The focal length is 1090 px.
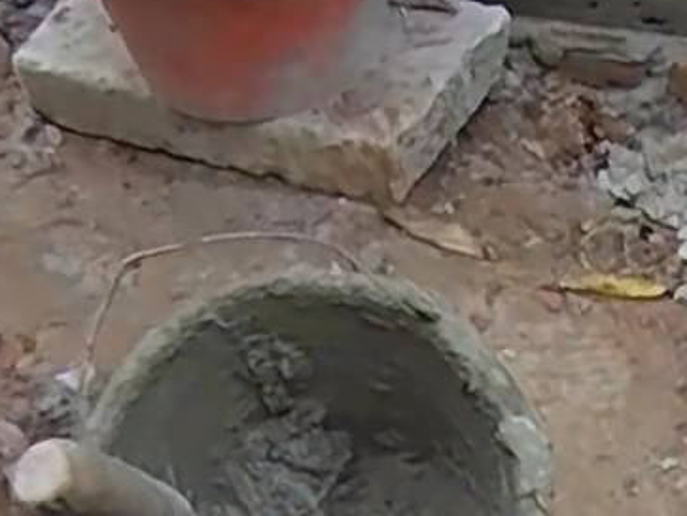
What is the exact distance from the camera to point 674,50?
39.15 inches

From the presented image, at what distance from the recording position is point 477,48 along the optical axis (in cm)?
92.6

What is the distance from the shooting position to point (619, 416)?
2.544ft

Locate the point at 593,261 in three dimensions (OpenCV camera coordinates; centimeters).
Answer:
(20.7, 0.3, 90.0)

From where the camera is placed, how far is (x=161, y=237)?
2.966 ft

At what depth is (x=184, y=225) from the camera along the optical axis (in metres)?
0.914

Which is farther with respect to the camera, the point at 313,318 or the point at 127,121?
the point at 127,121

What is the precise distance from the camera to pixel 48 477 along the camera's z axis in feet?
1.503

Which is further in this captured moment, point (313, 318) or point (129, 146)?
point (129, 146)

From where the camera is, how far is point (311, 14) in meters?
0.781

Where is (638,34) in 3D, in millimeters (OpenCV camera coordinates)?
(275, -208, 997)

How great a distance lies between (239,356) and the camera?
2.264 ft

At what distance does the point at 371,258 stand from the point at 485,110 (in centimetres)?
20.5

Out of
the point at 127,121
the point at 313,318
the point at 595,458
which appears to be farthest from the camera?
the point at 127,121

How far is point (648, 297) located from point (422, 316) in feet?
0.997

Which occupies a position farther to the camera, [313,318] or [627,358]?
[627,358]

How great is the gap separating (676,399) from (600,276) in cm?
13.8

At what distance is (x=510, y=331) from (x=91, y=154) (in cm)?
40.8

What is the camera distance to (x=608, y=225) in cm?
93.9

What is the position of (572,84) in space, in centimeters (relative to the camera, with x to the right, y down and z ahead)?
(21.7, -16.5, 101.7)

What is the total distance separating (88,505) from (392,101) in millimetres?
497

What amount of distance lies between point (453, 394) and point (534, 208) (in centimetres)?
31.7

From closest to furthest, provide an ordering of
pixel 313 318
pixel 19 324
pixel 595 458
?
pixel 313 318
pixel 595 458
pixel 19 324
